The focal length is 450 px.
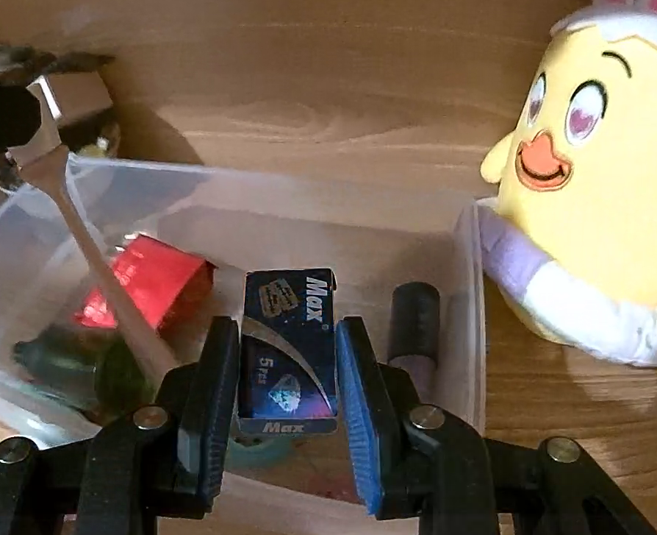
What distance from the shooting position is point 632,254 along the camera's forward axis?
16.2 cm

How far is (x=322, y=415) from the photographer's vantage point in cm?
11.5

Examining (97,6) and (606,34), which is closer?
(606,34)

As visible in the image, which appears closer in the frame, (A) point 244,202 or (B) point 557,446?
(B) point 557,446

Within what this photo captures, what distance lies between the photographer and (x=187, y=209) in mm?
261

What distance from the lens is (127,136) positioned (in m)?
0.350

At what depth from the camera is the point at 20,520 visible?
4.9 centimetres

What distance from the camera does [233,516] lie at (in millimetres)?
170

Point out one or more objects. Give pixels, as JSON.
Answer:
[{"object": "clear plastic bin", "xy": [471, 321]}]

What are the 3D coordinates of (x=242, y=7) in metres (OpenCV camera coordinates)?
(-0.055, -0.175, 0.268)

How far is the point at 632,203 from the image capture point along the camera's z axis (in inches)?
6.19

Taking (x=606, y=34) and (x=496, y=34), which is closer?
(x=606, y=34)

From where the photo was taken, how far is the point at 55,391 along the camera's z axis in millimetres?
174

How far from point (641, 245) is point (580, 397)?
98 millimetres

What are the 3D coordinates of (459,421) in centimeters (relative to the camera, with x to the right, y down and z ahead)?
(2.5, 3.0, 8.1)

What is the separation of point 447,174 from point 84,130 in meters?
0.284

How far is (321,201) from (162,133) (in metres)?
0.185

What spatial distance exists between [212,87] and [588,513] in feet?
1.098
